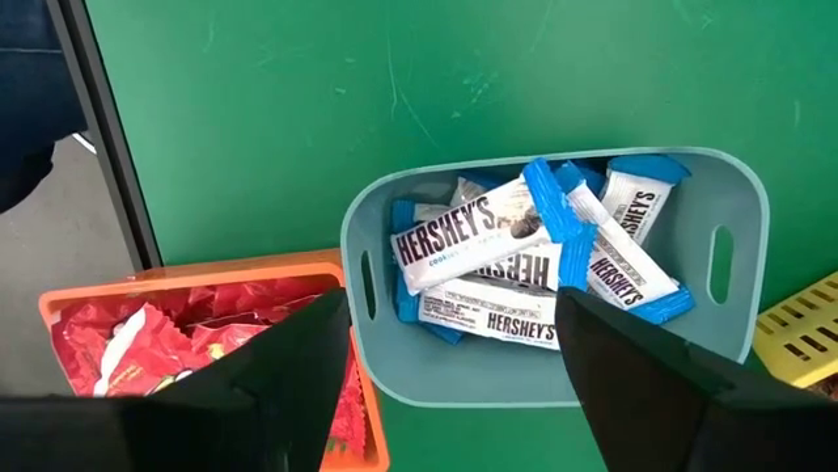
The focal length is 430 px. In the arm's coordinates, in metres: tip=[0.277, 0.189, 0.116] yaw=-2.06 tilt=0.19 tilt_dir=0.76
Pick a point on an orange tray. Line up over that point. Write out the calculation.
Orange tray: at (318, 262)
Going straight down, the gripper lands at: (475, 224)
Offset right in the picture ≈ -0.062 m
Offset up in the picture ≈ -0.013 m
Picture right, in the arm's axes = (cos(yaw), sin(yaw)) = (cos(-2.06), sin(-2.06)) = (-0.470, -0.883)
Picture up, in the arm's axes = (-sin(yaw), cos(yaw)) = (0.883, -0.470)
Move = offset right · picture right + offset up · picture up = -0.062 · (-0.470, -0.883) + (-0.013) · (0.883, -0.470) = (0.018, 0.061) m
New position = tip + move = (0.277, 0.189) + (0.018, 0.061) = (0.295, 0.250) m
Length of the move = √(0.018² + 0.061²) = 0.064 m
Already lined up (within 0.02 m)? 0.064 ≥ 0.02, so no
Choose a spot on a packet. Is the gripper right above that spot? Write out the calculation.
Packet: at (519, 216)
Going straight down, the gripper lands at: (475, 224)
Offset right in the picture ≈ 0.019 m
Offset up in the picture ≈ 0.005 m
Picture right, in the arm's axes = (cos(yaw), sin(yaw)) = (cos(-2.06), sin(-2.06)) = (-0.470, -0.883)
Picture up, in the arm's axes = (-sin(yaw), cos(yaw)) = (0.883, -0.470)
Move = offset right · picture right + offset up · picture up = 0.019 · (-0.470, -0.883) + 0.005 · (0.883, -0.470) = (-0.005, -0.019) m
New position = tip + move = (0.277, 0.189) + (-0.005, -0.019) = (0.272, 0.170) m
Length of the move = √((-0.005)² + (-0.019)²) = 0.01965 m
Lined up (within 0.02 m)? 0.01965 < 0.02, so yes
